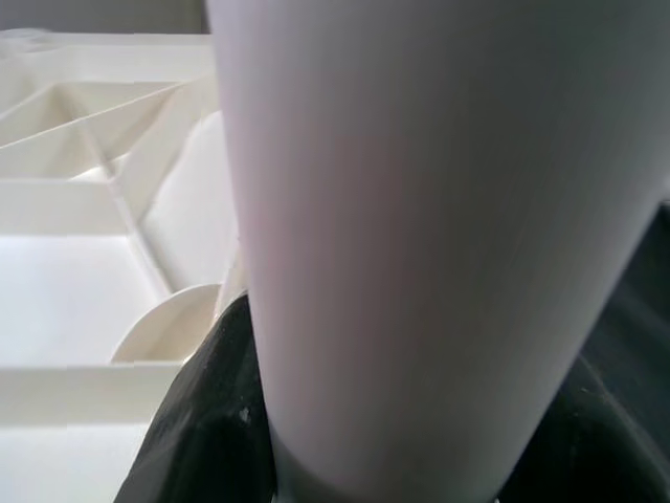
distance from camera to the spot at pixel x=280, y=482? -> about 6.3cm
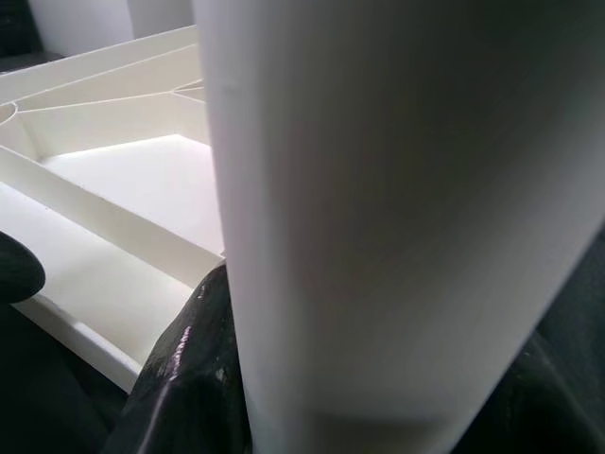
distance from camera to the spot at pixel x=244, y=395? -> about 6.1cm
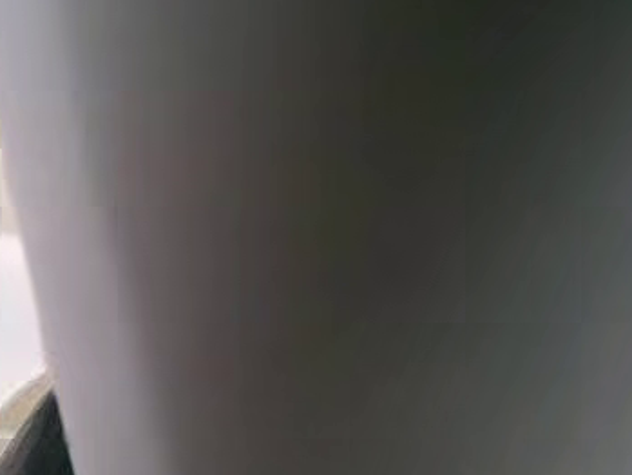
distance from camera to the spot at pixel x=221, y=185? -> about 4.5cm
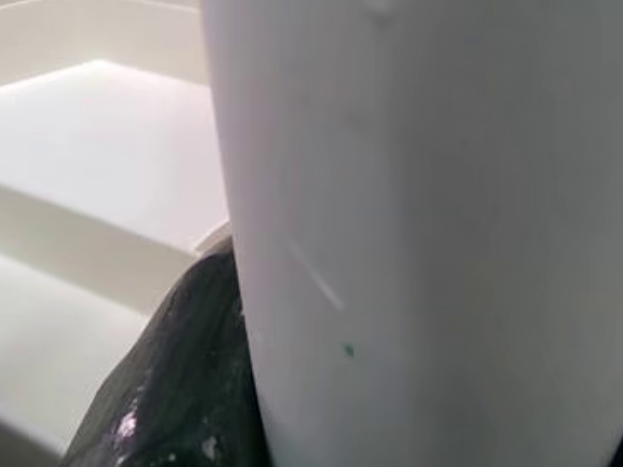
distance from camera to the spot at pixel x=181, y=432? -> about 5.8cm
